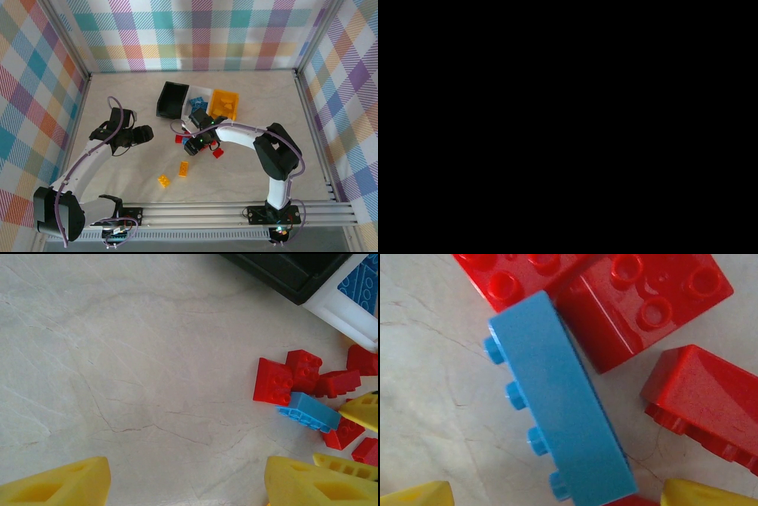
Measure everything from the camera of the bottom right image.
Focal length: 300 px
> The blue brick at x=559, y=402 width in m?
The blue brick at x=559, y=402: about 0.019 m.
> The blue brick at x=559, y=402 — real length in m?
My estimate is 0.062 m.
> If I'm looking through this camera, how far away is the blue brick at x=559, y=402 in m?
0.085 m from the camera.
